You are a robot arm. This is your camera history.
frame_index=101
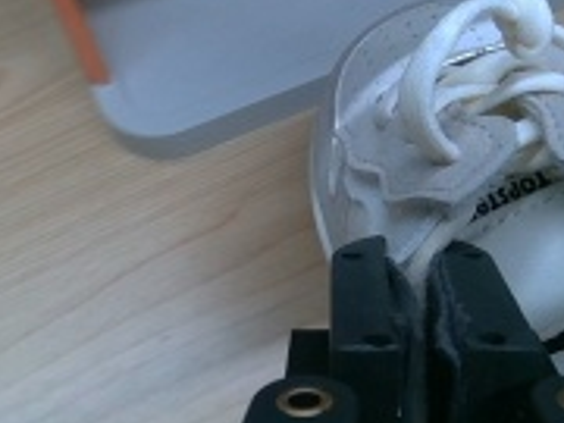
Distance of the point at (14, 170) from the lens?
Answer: 23.1 cm
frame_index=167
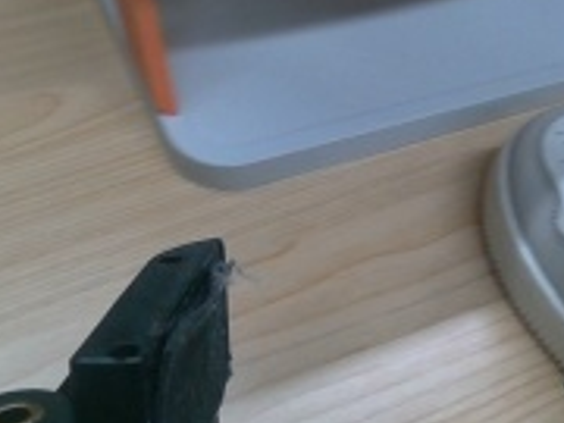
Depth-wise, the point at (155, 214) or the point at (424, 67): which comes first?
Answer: the point at (155, 214)
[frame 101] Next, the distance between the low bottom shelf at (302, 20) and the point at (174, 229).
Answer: 8.8 cm
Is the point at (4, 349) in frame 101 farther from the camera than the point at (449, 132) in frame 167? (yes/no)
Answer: no
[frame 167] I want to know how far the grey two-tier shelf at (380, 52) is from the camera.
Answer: 27.9 cm
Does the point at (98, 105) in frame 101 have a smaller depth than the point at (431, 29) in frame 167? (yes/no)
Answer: yes
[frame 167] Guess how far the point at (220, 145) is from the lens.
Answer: 23.6 cm
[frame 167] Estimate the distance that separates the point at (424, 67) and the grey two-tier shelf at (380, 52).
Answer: 1.9 cm
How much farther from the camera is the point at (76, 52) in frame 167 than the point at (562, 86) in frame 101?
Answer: 13.8 cm
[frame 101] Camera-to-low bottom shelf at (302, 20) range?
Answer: 24.3 cm
